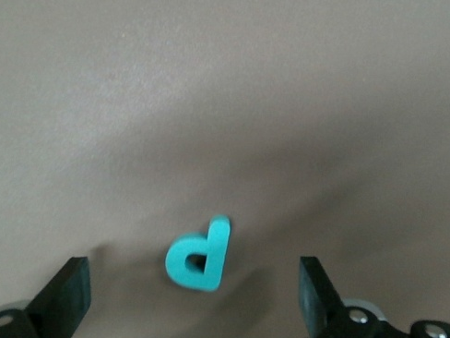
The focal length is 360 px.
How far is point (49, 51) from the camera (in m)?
0.16
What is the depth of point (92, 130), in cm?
16.1
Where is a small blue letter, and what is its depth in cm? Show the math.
Location: (183, 271)
Endpoints: (172, 245), (225, 255)
Size in pixels = sqrt((225 - 172)^2 + (255 - 245)^2) = 54 px
Physical size ≈ 2.4 cm
Distance from the camera = focal length * physical size / size in pixels = 360 * 2.4 / 54 = 16.0 cm
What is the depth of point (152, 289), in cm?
16.3
